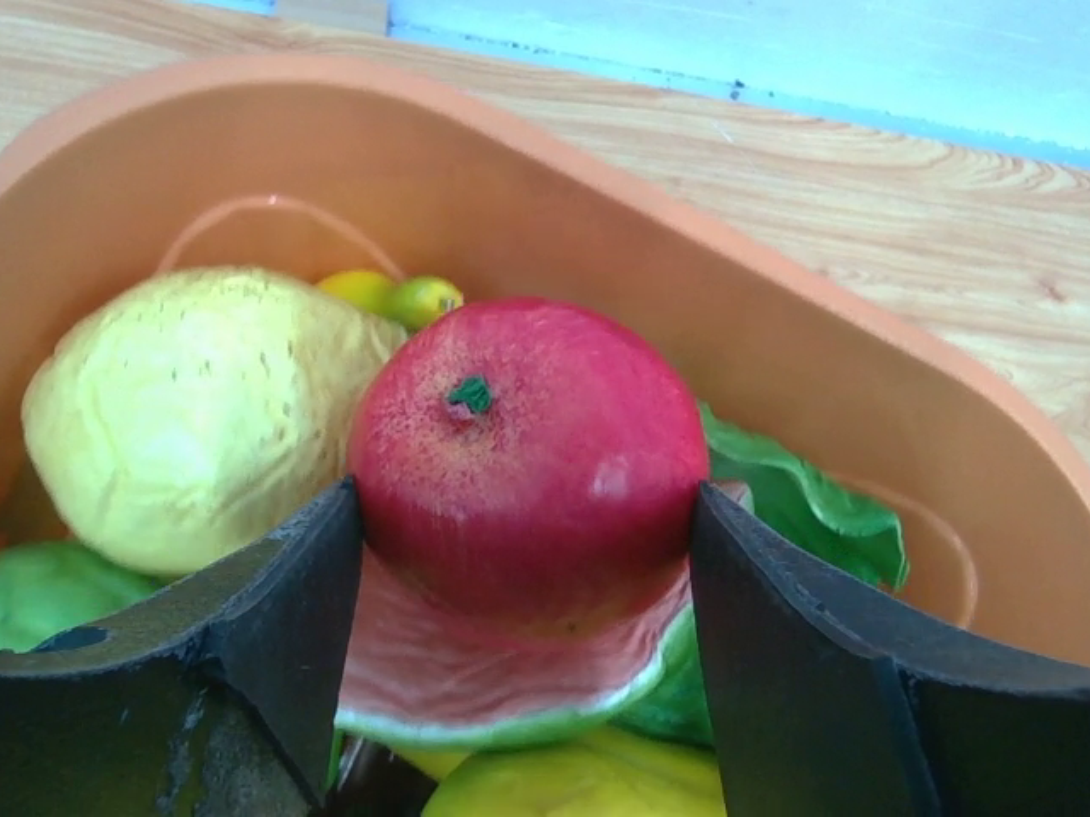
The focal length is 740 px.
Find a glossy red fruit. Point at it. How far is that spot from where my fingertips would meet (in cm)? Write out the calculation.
Where the fingertips would meet: pixel (529, 501), depth ≈ 14.9 cm
Glossy red fruit: pixel (530, 446), depth ≈ 12.7 cm
Ahead = object depth − fingertip depth = 12.7 − 14.9 = -2.2 cm
Right of the fingertips ≈ 0.0 cm
Down from the fingertips ≈ -1.2 cm
Total distance = √(ahead² + right² + down²) = √((-2.2)² + 0.0² + (-1.2)²) = 2.5 cm
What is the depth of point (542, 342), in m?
0.137
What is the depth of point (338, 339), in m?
0.169
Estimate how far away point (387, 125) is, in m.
0.167
